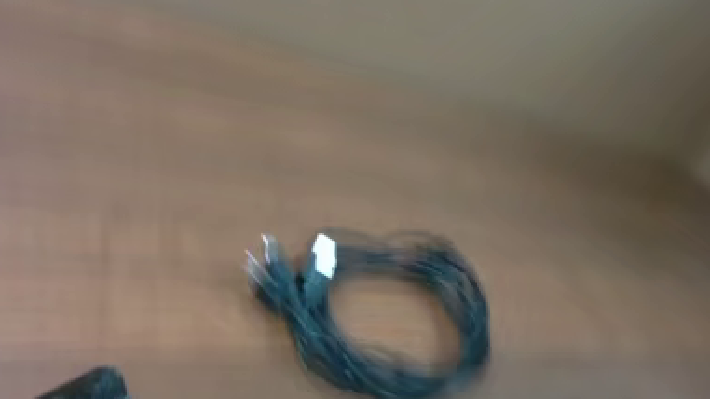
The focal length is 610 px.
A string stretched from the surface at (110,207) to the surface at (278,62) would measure 12 in.
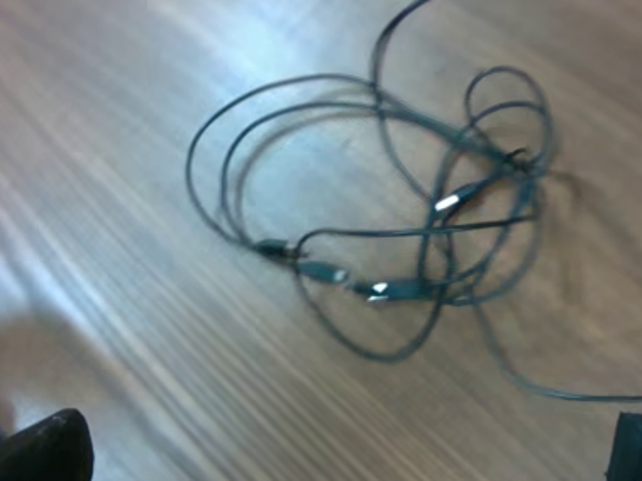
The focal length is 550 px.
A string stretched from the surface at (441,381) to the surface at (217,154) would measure 10 in.
